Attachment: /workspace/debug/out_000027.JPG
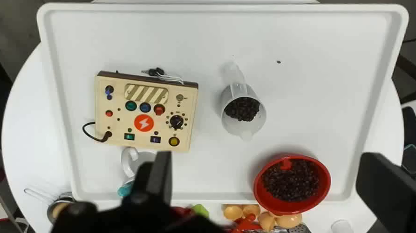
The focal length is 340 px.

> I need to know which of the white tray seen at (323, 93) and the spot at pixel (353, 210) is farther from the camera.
The spot at pixel (353, 210)
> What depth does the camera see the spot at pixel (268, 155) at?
Approximately 76.6 cm
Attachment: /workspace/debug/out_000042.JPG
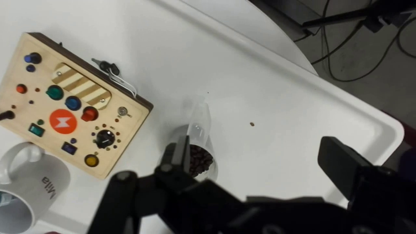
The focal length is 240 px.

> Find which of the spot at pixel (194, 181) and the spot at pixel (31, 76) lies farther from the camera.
The spot at pixel (31, 76)
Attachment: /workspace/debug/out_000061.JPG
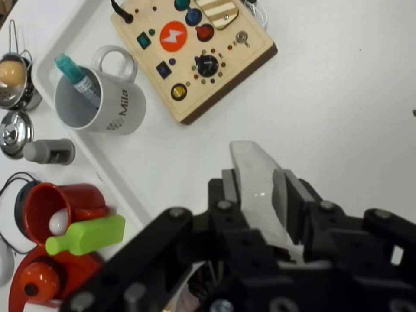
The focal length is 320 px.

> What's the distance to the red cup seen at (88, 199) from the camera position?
Approximately 46.6 cm
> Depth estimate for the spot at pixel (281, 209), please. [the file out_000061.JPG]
Approximately 15.6 cm
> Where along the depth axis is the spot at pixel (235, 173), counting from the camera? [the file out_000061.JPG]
Approximately 16.6 cm
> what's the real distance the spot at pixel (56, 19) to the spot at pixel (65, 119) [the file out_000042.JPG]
Approximately 14.5 cm
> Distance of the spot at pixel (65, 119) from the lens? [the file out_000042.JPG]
Approximately 35.8 cm
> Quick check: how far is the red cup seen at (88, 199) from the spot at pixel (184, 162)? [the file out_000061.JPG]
Approximately 15.7 cm
